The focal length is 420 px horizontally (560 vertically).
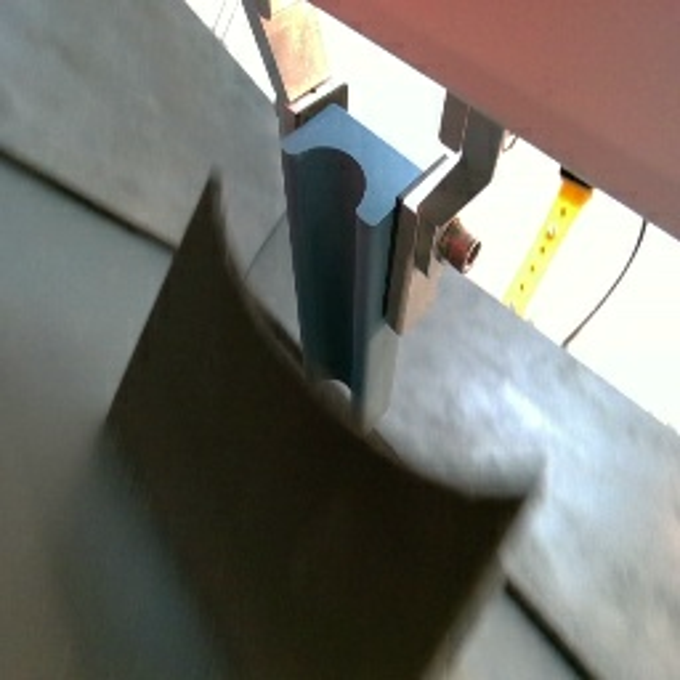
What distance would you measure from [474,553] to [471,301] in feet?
1.24

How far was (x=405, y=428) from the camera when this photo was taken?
337 mm

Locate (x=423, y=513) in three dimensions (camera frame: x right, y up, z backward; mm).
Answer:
(19, -27, -86)

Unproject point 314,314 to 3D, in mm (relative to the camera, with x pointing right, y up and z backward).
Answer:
(-7, 8, -161)

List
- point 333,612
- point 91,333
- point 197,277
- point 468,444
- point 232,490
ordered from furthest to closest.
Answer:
point 468,444, point 91,333, point 197,277, point 232,490, point 333,612

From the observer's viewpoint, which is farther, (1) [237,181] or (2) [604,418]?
(1) [237,181]

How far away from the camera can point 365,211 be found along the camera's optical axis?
4.24 inches

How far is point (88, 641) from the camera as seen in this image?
8.7cm

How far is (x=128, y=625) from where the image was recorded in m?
0.10

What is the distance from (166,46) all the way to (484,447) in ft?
1.29

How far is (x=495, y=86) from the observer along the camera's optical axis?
0.226ft

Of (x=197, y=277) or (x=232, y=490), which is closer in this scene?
(x=232, y=490)

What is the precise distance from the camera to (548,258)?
0.47 metres

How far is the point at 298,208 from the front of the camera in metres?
0.13

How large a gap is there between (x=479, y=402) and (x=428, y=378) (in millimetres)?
45

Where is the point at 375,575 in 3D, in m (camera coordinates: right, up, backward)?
(0.009, -0.038, -0.090)

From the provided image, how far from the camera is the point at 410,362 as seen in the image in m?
0.38

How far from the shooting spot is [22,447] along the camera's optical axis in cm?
11.2

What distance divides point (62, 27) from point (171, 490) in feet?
1.03

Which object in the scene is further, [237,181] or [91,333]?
[237,181]

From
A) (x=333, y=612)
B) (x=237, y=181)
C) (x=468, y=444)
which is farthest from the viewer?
(x=237, y=181)

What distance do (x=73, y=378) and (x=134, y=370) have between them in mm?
25

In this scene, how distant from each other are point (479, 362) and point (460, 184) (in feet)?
0.98
